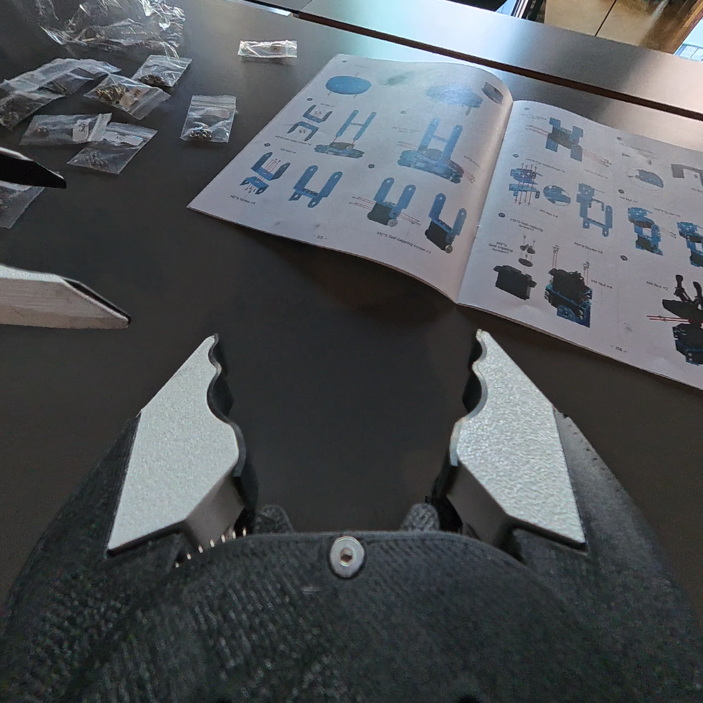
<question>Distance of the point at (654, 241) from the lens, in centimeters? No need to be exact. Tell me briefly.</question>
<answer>From the viewpoint of this photo, the point at (654, 241) is 23 centimeters away.</answer>
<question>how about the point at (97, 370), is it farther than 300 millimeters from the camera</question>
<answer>No</answer>
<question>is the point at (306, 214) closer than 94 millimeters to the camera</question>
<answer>No</answer>
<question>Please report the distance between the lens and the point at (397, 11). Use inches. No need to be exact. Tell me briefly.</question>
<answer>The point at (397, 11) has a depth from the camera of 16 inches.</answer>
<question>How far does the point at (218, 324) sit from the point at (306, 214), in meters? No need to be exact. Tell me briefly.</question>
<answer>The real-world distance between the point at (306, 214) and the point at (218, 324) is approximately 0.10 meters.</answer>
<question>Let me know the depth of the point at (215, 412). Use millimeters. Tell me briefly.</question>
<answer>From where the picture was taken, the point at (215, 412) is about 85 millimeters away.</answer>
